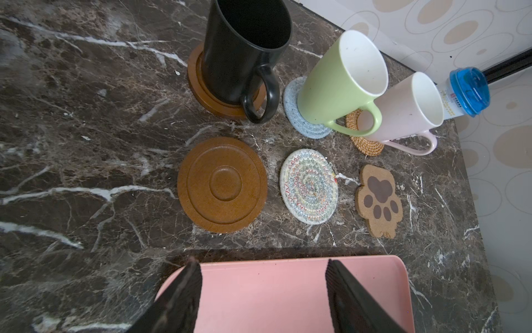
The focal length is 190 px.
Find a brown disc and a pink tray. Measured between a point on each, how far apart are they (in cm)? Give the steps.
Brown disc: pixel (222, 181), depth ≈ 22.7 cm
Pink tray: pixel (266, 295), depth ≈ 22.5 cm
Difference across the image ≈ 14.0 cm
Depth difference = 22.7 − 22.5 = 0.2 cm
Total distance = √(difference across the image² + depth difference²) = √(14.0² + 0.2²) = 14.0 cm
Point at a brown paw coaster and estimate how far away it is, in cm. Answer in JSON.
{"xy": [377, 201], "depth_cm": 33.4}
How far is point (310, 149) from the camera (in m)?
0.305
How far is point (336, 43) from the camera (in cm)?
21.6
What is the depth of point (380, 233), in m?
0.320
